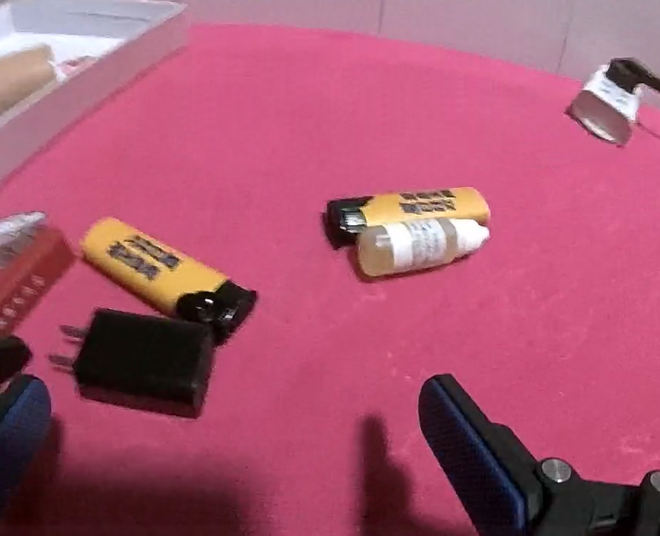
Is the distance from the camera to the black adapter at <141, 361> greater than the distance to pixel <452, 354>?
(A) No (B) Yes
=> (A)
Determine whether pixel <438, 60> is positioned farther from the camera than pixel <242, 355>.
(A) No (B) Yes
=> (B)
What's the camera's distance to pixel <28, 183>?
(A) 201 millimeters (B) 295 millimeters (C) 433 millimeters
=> (A)
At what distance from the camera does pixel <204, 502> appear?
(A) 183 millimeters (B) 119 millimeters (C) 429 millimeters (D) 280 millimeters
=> (B)
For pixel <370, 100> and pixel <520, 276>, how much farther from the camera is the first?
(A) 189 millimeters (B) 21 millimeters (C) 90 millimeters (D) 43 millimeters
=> (C)
